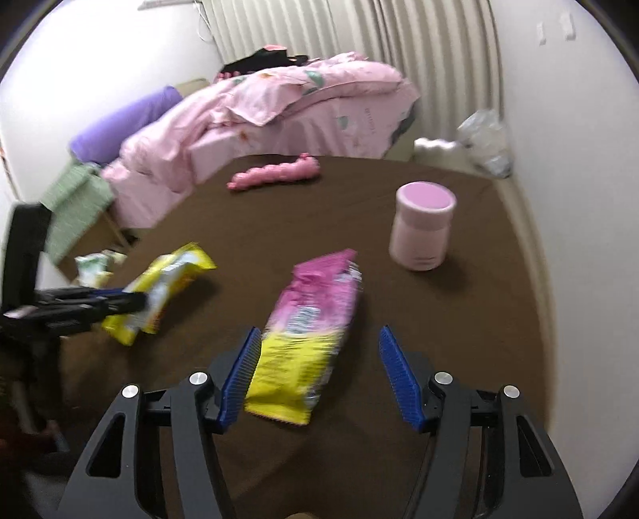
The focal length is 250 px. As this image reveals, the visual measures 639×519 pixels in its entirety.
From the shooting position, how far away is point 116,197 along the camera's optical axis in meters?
1.19

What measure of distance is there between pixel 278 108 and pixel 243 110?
0.09 metres

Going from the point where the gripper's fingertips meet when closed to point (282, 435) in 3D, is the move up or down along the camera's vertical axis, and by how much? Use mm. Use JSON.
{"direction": "down", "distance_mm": 72}

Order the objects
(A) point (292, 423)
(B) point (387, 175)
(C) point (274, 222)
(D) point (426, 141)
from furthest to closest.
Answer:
(D) point (426, 141) → (B) point (387, 175) → (C) point (274, 222) → (A) point (292, 423)

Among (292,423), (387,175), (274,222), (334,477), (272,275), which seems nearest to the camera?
(334,477)

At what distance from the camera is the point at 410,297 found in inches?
7.74

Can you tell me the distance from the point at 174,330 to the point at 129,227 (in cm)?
174.2

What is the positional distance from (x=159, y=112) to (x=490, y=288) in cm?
250.9

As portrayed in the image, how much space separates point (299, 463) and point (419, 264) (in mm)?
187

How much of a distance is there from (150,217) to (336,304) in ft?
4.31

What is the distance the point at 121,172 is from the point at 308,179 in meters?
1.46

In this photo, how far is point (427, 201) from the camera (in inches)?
7.12

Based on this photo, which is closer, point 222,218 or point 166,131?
point 222,218

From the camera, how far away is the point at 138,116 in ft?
4.51

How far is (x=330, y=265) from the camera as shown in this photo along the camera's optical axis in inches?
7.82

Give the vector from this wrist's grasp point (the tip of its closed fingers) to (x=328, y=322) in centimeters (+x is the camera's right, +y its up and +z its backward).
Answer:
(0.5, 0.1, -3.4)

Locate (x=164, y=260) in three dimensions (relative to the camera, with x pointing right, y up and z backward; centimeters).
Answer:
(-15.2, 0.8, -20.9)

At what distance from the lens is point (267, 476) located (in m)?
0.11

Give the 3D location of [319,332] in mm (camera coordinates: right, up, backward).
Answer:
(0, -42, -159)

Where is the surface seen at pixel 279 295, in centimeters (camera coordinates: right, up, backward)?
(-3.5, -2.3, -21.5)

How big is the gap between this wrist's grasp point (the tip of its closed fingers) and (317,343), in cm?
2.6

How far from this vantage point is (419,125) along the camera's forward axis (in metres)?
1.70

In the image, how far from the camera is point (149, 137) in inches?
21.93

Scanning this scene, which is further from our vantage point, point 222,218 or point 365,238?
point 222,218

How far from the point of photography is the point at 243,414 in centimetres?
14.5

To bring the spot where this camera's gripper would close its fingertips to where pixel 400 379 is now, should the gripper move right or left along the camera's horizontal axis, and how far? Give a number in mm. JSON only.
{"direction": "right", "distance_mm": 29}

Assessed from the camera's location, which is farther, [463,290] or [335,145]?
[335,145]
